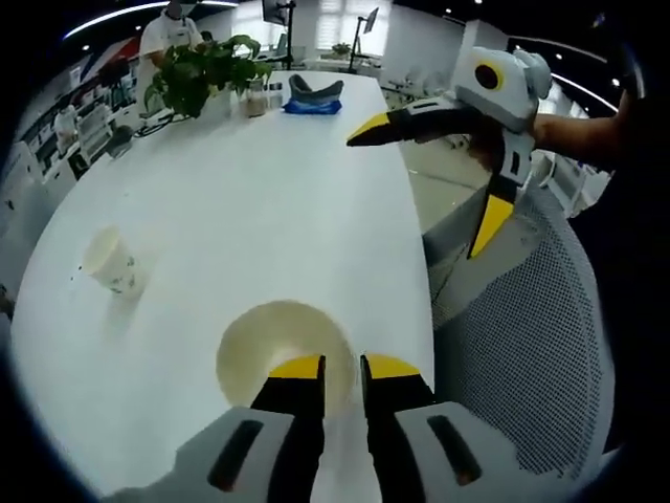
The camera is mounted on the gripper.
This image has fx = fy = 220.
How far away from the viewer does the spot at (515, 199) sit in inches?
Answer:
4.8 inches
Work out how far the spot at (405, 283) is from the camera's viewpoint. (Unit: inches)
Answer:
10.3 inches
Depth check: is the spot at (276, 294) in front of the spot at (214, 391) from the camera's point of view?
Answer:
No
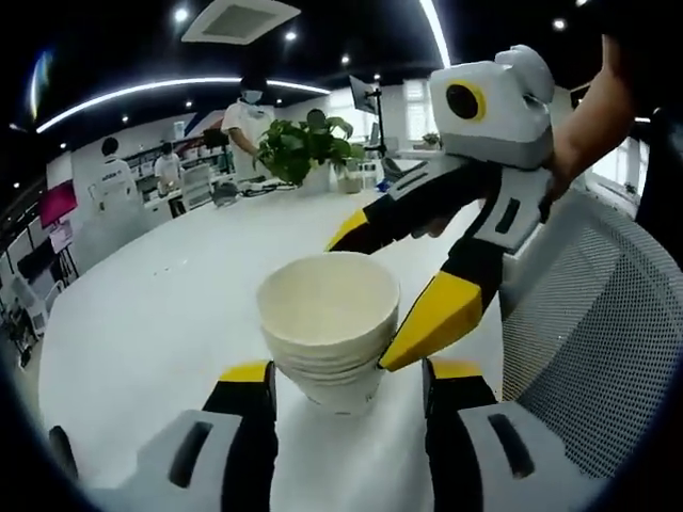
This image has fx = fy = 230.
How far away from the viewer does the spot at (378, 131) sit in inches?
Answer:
82.7 inches
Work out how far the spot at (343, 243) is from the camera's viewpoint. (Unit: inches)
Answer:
6.2 inches
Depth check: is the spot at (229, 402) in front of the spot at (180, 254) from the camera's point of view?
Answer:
Yes
